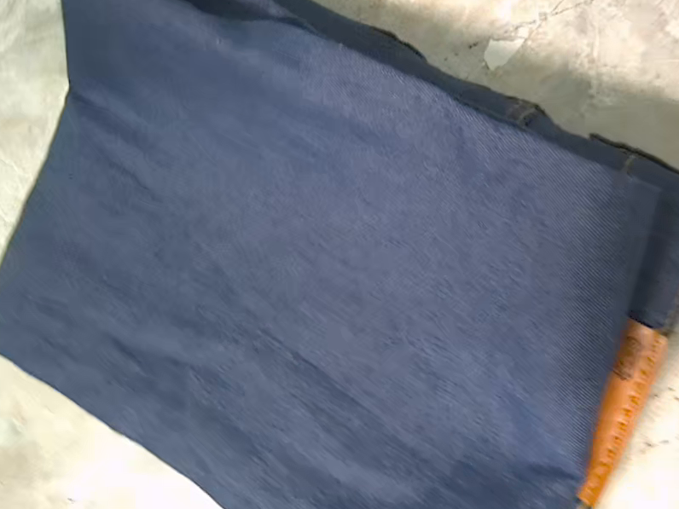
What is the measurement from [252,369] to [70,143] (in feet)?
0.60

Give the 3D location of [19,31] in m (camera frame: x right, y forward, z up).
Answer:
(-0.199, 0.482, 0.138)

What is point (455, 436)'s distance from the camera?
0.23m

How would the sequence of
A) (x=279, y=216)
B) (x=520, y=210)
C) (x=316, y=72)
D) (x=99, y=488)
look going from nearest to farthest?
(x=520, y=210) < (x=316, y=72) < (x=279, y=216) < (x=99, y=488)

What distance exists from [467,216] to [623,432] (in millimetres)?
103

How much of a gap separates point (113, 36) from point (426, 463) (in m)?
0.26

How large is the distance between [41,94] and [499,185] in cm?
33.9

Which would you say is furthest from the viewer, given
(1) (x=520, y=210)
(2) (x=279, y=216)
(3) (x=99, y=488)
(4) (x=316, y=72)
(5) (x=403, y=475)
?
(3) (x=99, y=488)

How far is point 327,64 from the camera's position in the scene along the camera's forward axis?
266 millimetres

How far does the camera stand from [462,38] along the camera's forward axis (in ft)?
0.95

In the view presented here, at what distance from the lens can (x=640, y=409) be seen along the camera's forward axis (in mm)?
204

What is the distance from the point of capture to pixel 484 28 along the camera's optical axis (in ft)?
0.93

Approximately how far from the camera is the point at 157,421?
33.3 cm

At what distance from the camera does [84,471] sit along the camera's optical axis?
1.183ft

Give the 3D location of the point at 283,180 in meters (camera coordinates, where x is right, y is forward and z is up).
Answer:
(-0.022, 0.301, 0.033)

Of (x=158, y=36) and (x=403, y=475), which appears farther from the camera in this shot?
(x=158, y=36)

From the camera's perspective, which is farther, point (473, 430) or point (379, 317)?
point (379, 317)

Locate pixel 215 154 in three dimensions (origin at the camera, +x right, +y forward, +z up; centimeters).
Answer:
(-5.5, 32.4, 4.6)

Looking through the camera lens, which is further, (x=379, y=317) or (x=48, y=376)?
(x=48, y=376)

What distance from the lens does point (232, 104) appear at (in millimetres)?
310

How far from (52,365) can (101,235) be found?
7.3cm

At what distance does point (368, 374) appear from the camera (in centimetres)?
26.4

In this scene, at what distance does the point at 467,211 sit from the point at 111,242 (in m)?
0.22
